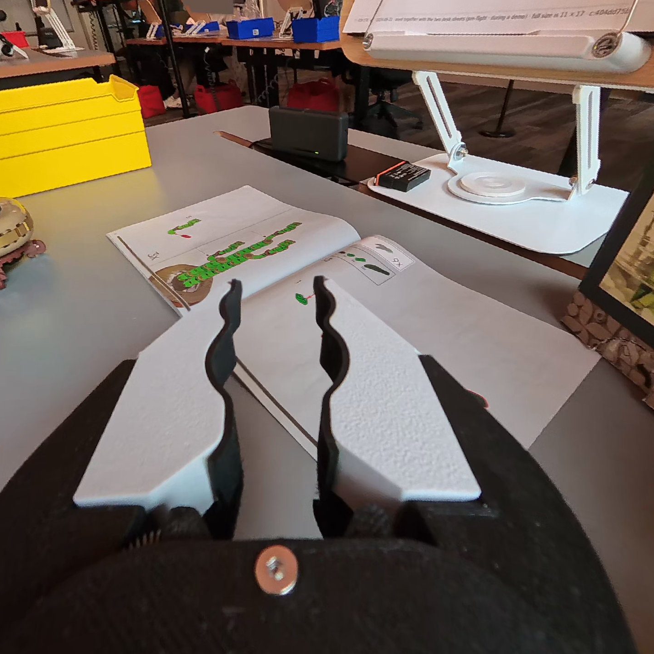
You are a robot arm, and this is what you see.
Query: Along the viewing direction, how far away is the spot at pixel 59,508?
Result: 5.7 centimetres.
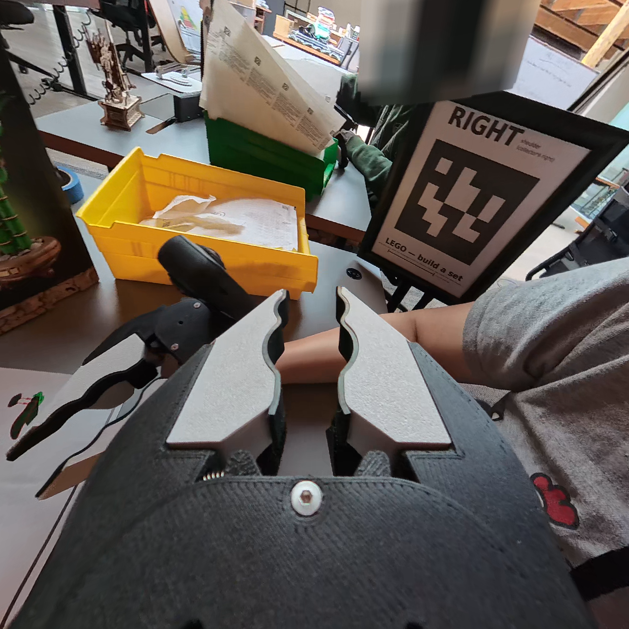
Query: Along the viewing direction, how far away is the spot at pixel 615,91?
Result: 440.2 centimetres.
